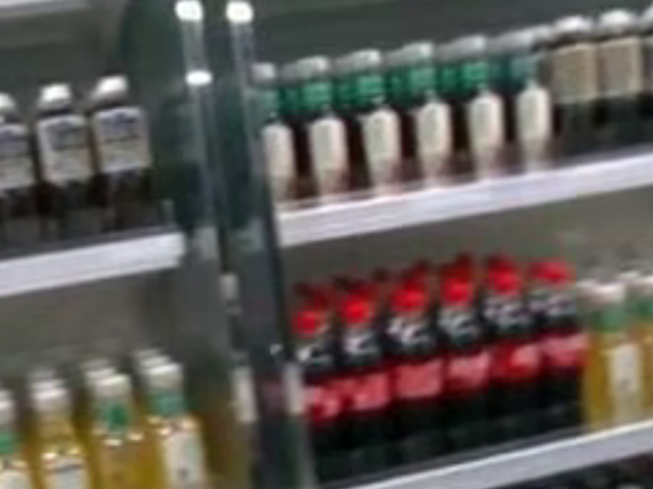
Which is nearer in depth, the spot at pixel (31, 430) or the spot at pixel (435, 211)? The spot at pixel (31, 430)
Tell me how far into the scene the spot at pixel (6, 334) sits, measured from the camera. 130 centimetres
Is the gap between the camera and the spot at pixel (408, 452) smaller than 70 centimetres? No
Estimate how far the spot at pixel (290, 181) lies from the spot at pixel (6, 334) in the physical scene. 49 centimetres
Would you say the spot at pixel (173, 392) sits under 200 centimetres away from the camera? Yes
